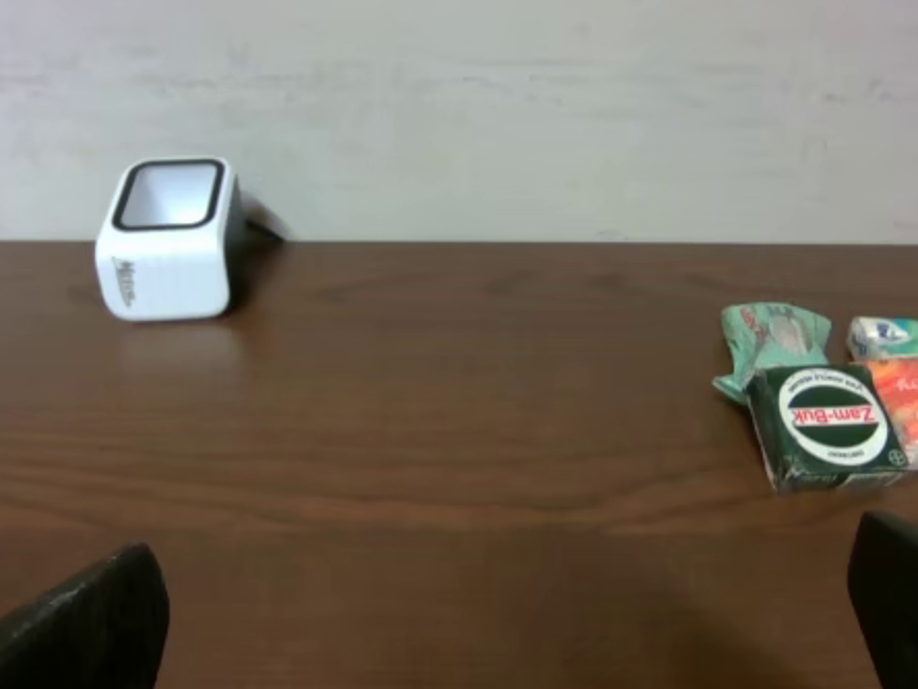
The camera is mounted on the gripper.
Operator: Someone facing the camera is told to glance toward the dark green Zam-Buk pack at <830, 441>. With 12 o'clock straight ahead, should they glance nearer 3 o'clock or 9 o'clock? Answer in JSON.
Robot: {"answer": "9 o'clock"}
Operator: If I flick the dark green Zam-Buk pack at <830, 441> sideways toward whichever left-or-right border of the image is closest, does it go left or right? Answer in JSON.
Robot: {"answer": "right"}
